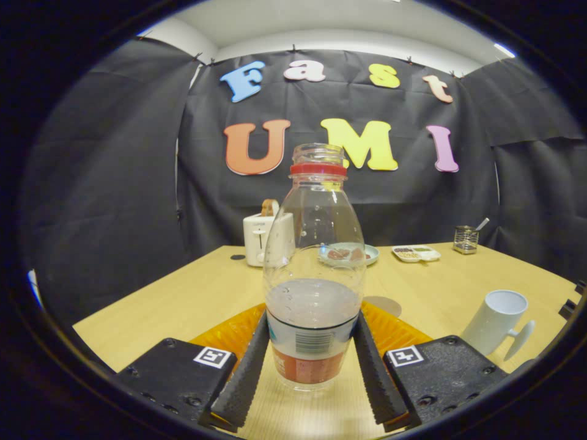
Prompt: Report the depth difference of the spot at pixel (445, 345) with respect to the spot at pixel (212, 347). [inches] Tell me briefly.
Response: Something like -1.0 inches.

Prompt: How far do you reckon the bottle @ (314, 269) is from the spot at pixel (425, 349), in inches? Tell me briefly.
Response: Roughly 2.9 inches.

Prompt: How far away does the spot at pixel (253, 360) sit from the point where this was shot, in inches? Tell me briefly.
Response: Close to 3.0 inches.

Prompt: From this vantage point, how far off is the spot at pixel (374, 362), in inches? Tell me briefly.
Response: 2.4 inches from the camera.

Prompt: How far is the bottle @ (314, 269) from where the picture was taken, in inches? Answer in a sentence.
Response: The bottle @ (314, 269) sits about 3.8 inches away.

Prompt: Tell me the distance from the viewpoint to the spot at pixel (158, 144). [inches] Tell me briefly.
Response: Roughly 28.1 inches from the viewpoint.

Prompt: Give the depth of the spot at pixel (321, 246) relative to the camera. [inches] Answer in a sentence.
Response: It's 3.8 inches away.

